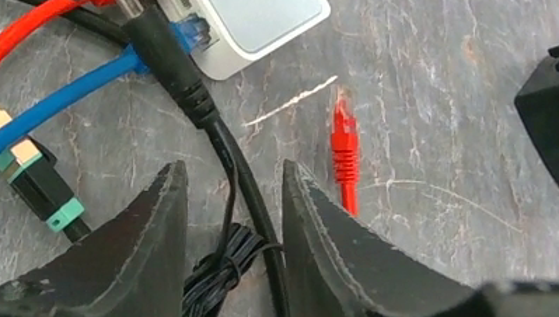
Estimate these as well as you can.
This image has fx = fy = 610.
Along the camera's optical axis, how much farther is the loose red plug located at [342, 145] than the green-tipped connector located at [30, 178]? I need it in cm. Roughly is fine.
9 cm
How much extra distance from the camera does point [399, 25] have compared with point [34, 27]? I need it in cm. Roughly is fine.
16 cm
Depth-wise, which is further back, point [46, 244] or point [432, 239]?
point [432, 239]
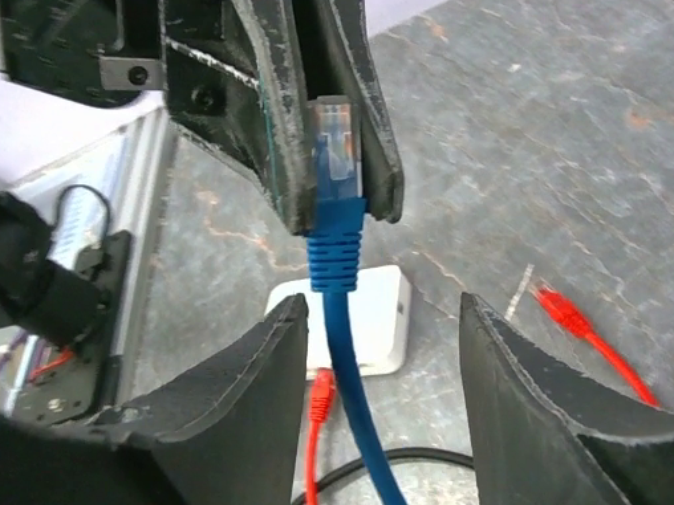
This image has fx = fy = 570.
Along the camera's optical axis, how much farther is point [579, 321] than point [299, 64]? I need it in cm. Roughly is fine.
20 cm
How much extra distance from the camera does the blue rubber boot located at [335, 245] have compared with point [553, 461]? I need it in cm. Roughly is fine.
7 cm
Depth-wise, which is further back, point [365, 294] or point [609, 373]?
point [365, 294]
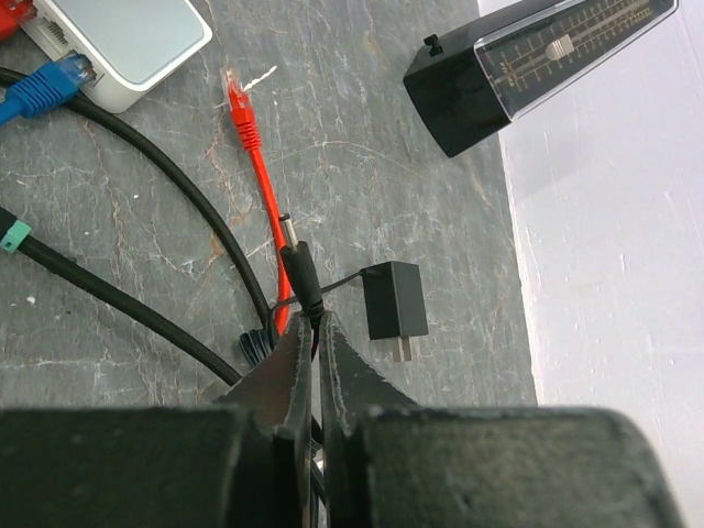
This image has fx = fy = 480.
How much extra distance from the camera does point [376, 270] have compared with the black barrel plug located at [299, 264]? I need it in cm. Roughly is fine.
18 cm
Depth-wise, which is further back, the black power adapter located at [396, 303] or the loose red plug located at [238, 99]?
the black power adapter
